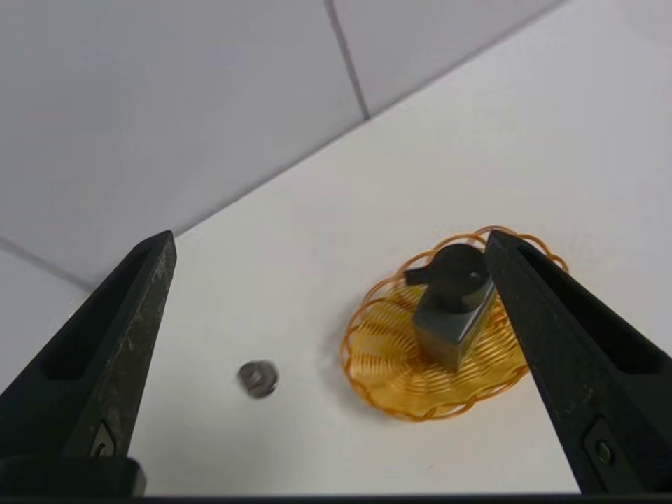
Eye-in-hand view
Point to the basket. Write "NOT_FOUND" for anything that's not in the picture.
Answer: (x=388, y=363)
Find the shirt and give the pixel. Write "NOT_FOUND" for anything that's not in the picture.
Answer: NOT_FOUND
